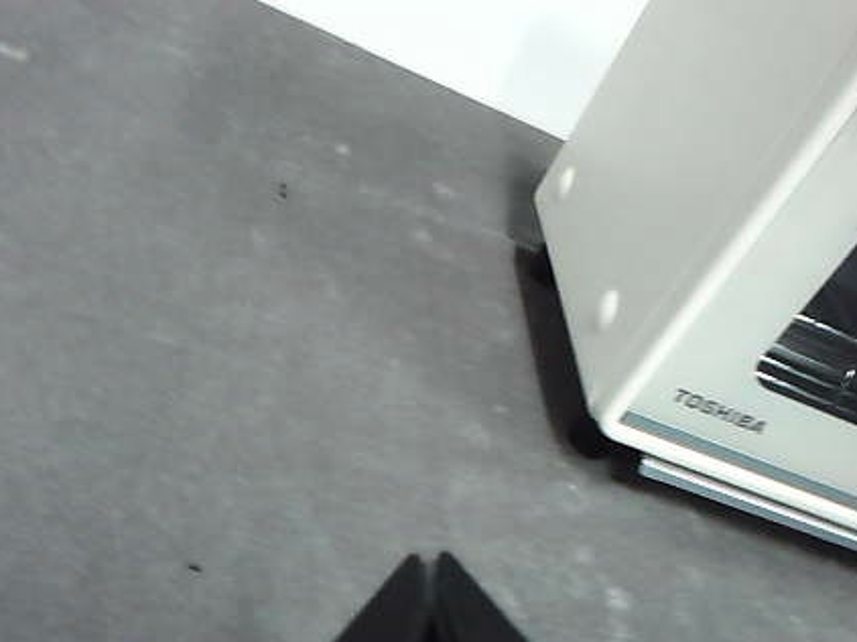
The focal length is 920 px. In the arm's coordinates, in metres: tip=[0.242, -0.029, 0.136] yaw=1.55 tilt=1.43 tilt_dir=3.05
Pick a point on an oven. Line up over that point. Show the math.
Oven: pixel (721, 196)
Spot straight below the gripper: below the picture
Error right in the picture ≈ 0.104 m
Error up in the picture ≈ 0.222 m
Picture right, in the arm's axes = (cos(yaw), sin(yaw)) = (cos(1.55), sin(1.55)) = (0.021, 1.000)
Picture up, in the arm's axes = (-sin(yaw), cos(yaw)) = (-1.000, 0.021)
Move = error right · picture right + error up · picture up = 0.104 · (0.021, 1.000) + 0.222 · (-1.000, 0.021) = (-0.220, 0.109) m
Goal = tip + move = (0.242, -0.029) + (-0.220, 0.109) = (0.022, 0.080) m
Distance to move = √((-0.220)² + 0.109²) = 0.246 m
Lined up before moving (within 0.02 m)? 0.246 ≥ 0.02, so no
